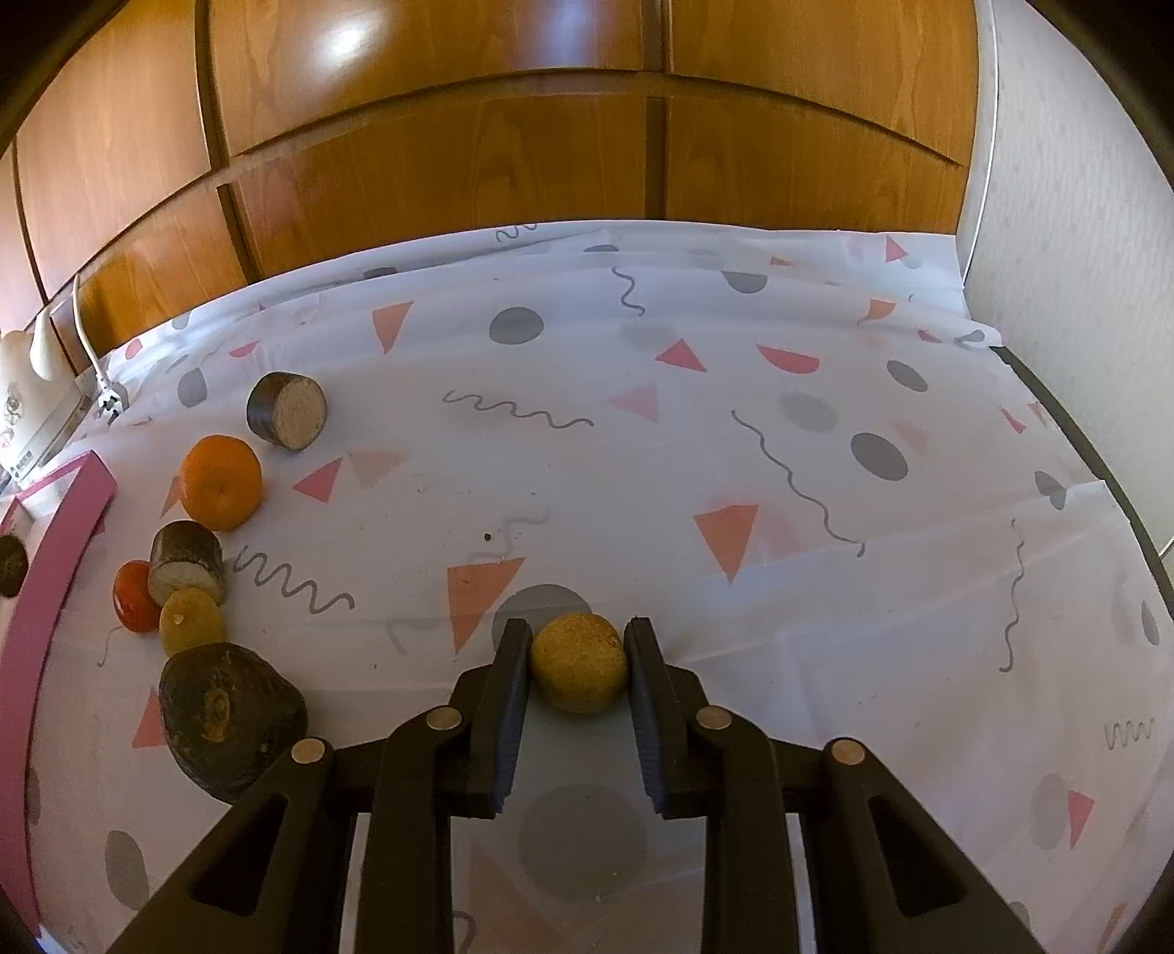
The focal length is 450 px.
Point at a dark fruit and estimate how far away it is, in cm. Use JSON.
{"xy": [230, 710], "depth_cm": 8.5}
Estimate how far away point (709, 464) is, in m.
0.17
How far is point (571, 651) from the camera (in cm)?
10.5
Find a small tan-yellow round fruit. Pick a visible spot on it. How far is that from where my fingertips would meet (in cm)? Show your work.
Where the fingertips would meet: at (581, 637), depth ≈ 12.9 cm
Small tan-yellow round fruit: at (577, 654), depth ≈ 10.4 cm
Ahead = object depth - fingertip depth = 10.4 - 12.9 = -2.5 cm
Right of the fingertips ≈ -0.1 cm
Down from the fingertips ≈ -0.3 cm
Distance = √(ahead² + right² + down²) = √((-2.5)² + (-0.1)² + (-0.3)²) = 2.5 cm
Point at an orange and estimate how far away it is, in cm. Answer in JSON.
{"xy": [221, 468], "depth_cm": 14.0}
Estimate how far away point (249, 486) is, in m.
0.15
